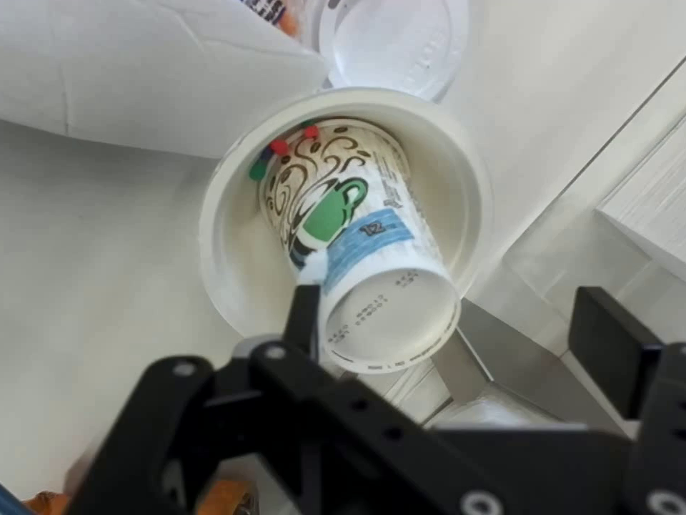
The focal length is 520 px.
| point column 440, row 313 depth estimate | 22.8 cm |
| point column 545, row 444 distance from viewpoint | 9.2 cm |
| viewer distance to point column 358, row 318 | 22.0 cm |
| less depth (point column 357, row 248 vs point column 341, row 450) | Point column 341, row 450 |
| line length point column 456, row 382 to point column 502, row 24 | 19.6 cm |
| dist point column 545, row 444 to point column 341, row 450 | 3.6 cm |
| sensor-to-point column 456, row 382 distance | 27.6 cm |
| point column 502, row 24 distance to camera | 28.7 cm |
